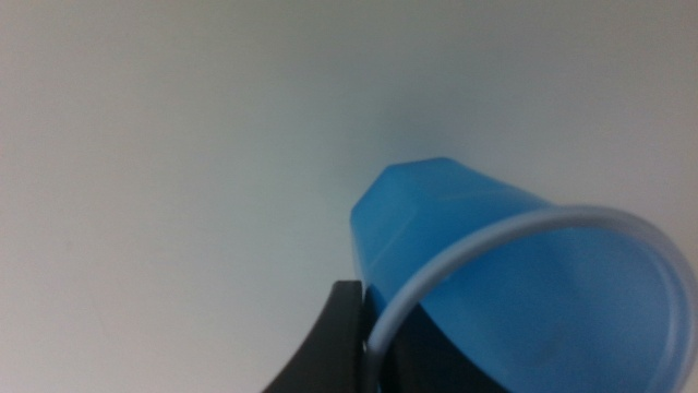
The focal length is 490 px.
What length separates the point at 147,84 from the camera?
0.602 ft

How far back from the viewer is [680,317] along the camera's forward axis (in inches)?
7.81

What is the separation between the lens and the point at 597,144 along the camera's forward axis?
185mm

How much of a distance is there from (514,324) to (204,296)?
124 mm

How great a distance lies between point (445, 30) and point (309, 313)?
12.4 cm

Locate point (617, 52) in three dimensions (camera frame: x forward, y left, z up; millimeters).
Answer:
(176, -94, 52)

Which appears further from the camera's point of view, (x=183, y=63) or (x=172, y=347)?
(x=172, y=347)

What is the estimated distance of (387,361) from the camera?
0.09 m

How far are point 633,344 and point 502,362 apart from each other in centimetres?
6.0

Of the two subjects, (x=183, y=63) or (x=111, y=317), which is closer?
(x=183, y=63)

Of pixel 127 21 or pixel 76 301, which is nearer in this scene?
pixel 127 21

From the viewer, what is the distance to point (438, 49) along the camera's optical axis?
0.18 metres

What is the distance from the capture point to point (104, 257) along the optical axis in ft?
0.67

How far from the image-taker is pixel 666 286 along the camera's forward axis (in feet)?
0.65

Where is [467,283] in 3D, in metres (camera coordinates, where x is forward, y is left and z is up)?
(0.181, -0.041, -0.031)

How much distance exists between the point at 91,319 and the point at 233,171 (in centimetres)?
9.3

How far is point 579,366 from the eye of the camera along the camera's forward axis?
18.5cm

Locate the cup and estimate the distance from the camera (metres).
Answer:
(513, 274), 0.184 metres
